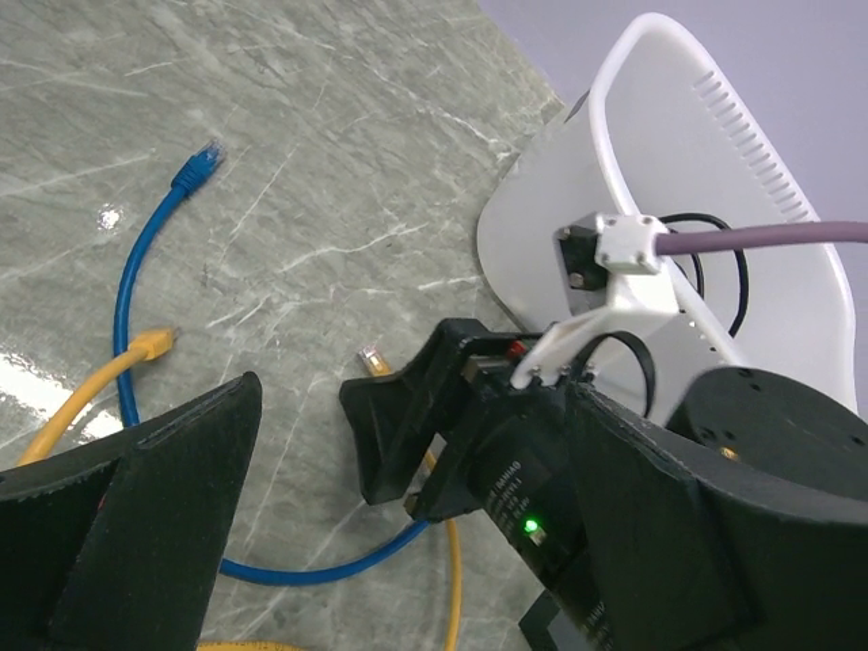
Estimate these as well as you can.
Q: fingertips to the yellow plug @ 155,342, forward component along the approach axis only (inches)? Return JSON.
A: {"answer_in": 2.6}
Q: Relative to my fingertips, how far to the side is the yellow plug @ 155,342 (inches)? Return JSON. Positive means left.
A: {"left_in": 4.8}
